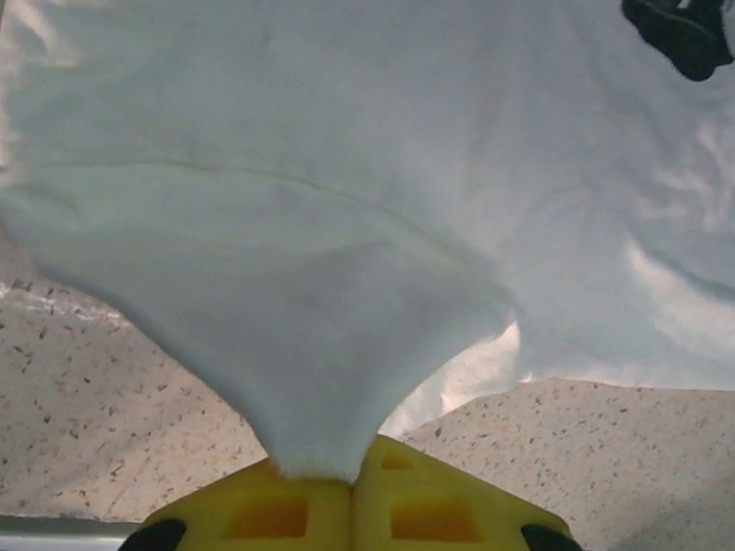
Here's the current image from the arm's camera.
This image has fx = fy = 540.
camera-to-spot at pixel (621, 516) distance ... 35cm
distance camera to the spot at pixel (96, 406) ... 19cm
direct distance the spot at pixel (621, 516)–the spot at pixel (353, 173) ... 29cm
closest to lens, the spot at pixel (719, 296) or the spot at pixel (11, 385) ... The spot at pixel (11, 385)
the spot at pixel (76, 483) distance from viewpoint ... 19cm
the spot at pixel (257, 189) range from camera ... 18cm
